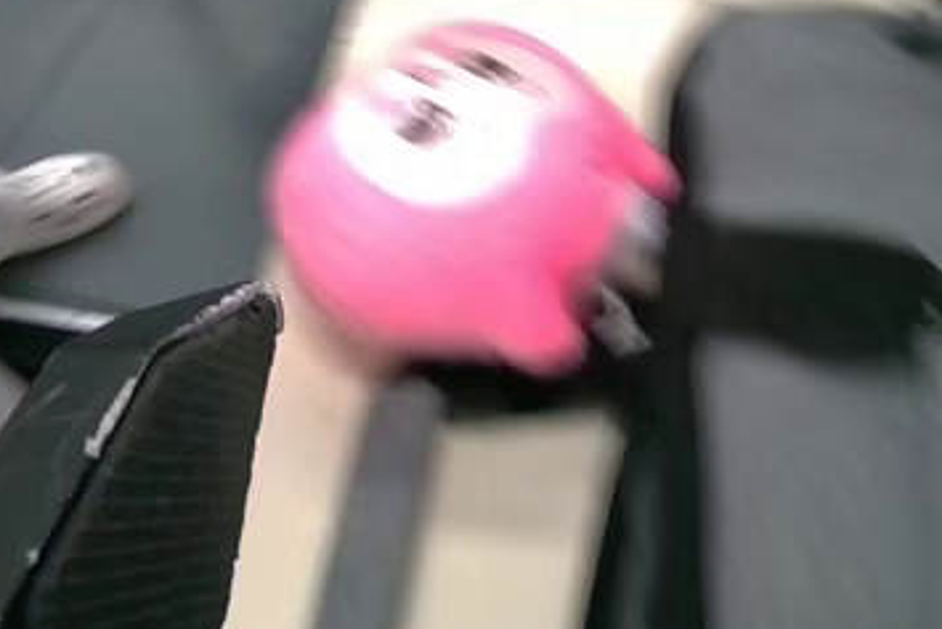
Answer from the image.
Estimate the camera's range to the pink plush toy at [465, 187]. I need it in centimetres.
about 22 centimetres

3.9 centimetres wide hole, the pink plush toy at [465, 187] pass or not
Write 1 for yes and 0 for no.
0

